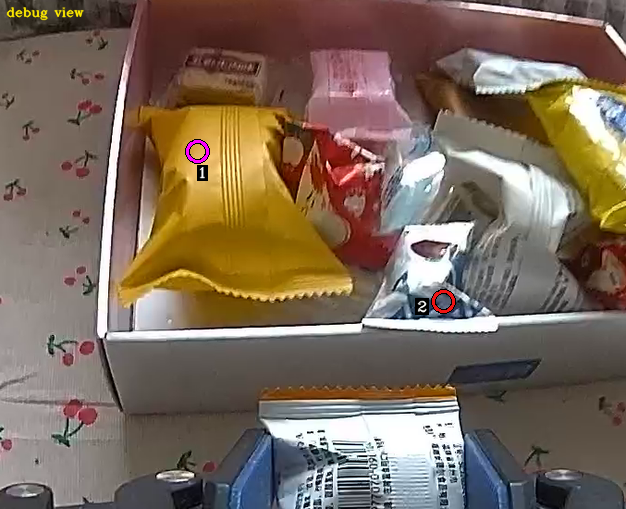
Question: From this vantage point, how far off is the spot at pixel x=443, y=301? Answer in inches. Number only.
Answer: 7.8

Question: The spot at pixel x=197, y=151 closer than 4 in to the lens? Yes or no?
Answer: no

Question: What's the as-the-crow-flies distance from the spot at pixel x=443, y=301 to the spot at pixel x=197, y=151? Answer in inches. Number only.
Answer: 3.9

